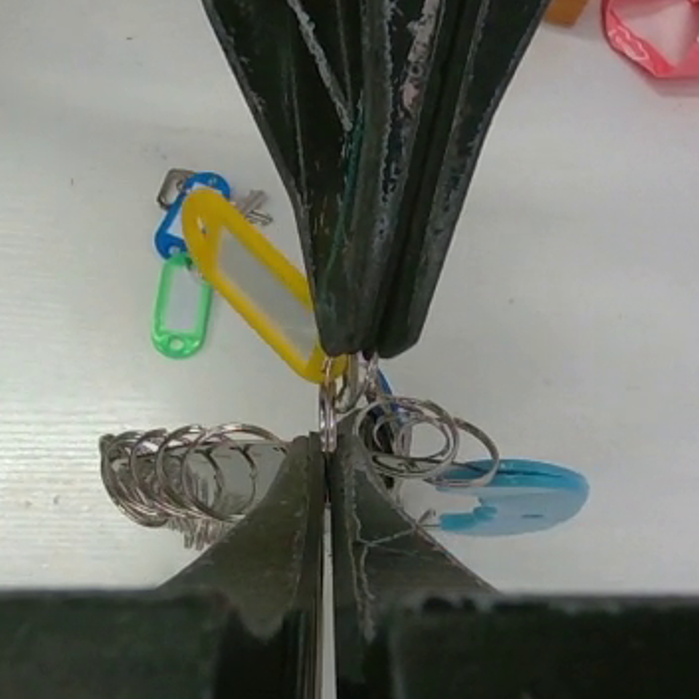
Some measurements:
Prompt: If air were blown at the glossy green plastic tag at 185,296 from the photo's middle outward, which way would the glossy green plastic tag at 185,296 be pushed, right or left?
Response: Left.

Prompt: Does hugging the left side of the frame give more or less clearance from the glossy green plastic tag at 185,296 than hugging the right side?
Response: Less.

